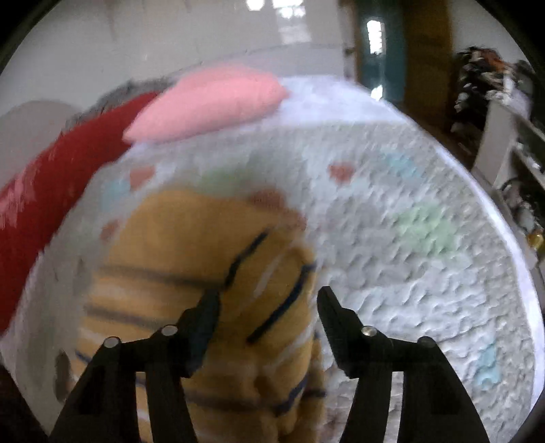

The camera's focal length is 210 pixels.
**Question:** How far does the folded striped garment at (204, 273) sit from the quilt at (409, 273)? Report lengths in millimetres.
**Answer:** 179 mm

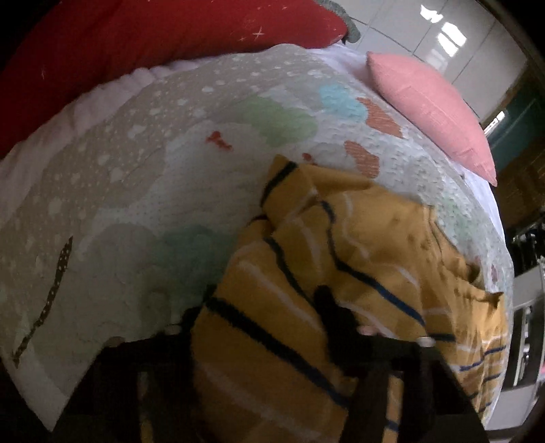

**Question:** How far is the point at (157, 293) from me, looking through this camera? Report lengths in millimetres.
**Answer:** 104 mm

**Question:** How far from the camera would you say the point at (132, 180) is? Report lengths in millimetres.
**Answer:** 125 mm

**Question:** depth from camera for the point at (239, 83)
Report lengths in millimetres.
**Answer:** 210 mm

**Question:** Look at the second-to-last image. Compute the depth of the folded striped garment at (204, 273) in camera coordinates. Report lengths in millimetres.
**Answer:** 139 mm

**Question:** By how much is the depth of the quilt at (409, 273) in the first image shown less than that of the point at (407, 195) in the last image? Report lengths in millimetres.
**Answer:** 45 mm

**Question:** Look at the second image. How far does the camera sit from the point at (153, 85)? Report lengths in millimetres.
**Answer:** 170 mm

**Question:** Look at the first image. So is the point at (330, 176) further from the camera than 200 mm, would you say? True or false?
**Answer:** true

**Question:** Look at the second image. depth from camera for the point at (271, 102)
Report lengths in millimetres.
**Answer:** 208 mm

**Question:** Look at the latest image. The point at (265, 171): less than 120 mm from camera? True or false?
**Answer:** false

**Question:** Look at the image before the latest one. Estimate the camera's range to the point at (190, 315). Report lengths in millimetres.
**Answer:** 85 mm

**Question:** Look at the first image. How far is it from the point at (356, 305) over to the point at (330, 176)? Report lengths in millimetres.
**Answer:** 182 mm

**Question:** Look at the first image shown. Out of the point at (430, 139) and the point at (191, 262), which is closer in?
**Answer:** the point at (191, 262)

